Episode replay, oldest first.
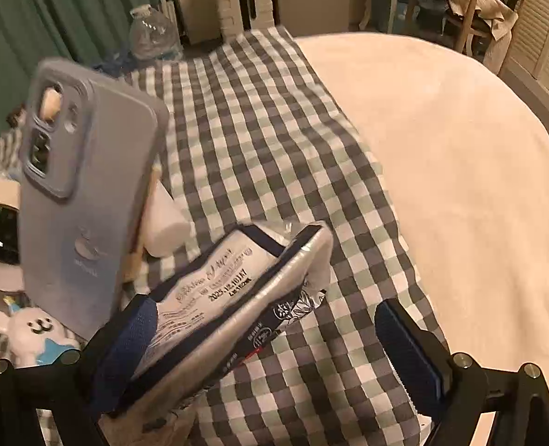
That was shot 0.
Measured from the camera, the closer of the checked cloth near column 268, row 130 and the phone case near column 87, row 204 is the phone case.
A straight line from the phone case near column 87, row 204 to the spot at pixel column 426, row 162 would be twenty-two centimetres long.
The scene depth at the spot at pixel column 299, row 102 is twenty-two centimetres.
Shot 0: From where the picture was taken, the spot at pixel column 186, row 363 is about eight centimetres away.
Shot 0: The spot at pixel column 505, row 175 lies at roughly eighteen centimetres from the camera.
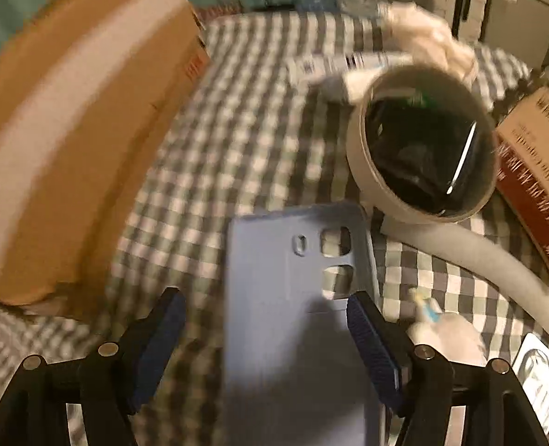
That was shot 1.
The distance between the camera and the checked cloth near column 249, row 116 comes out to twenty-one centimetres.
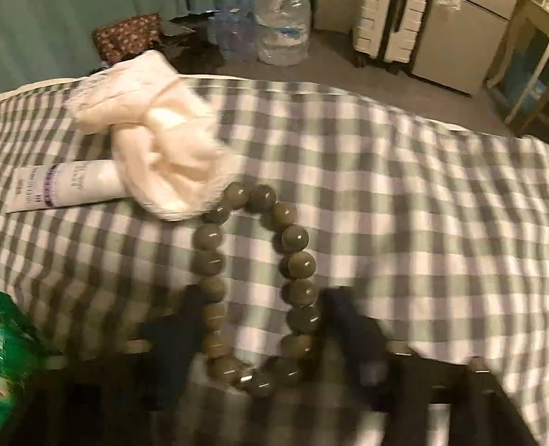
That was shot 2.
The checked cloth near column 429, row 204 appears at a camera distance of twelve centimetres.
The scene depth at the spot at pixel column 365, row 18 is ninety-three centimetres.
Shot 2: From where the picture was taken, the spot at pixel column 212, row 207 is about eleven centimetres away.
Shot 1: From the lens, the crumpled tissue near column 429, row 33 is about seventeen centimetres away.
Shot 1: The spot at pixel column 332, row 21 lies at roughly twenty-three centimetres from the camera.
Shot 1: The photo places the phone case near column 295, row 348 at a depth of twelve centimetres.
